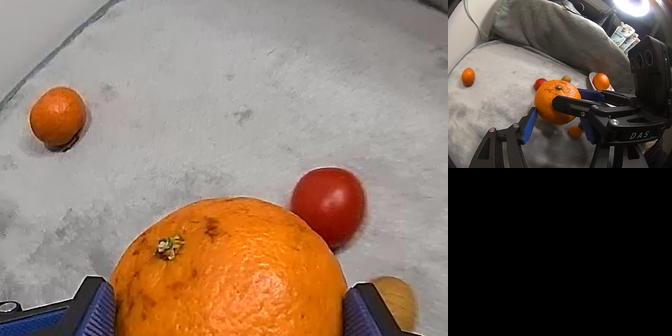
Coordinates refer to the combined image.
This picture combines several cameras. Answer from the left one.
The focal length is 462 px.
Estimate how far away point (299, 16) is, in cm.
27.3
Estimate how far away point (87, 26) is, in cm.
35.0
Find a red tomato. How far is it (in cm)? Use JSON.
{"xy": [328, 204], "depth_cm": 17.5}
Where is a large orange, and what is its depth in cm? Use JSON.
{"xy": [229, 309], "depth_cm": 10.3}
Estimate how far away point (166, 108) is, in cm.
26.5
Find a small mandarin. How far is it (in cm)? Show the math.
Pixel: (56, 115)
Endpoints: (37, 140), (81, 95)
Size in the image = √((81 - 37)² + (140 - 95)²) = 63 px
Real size ≈ 3.8 cm
Depth = focal length × real size / size in the image = 462 × 3.8 / 63 = 27.9 cm
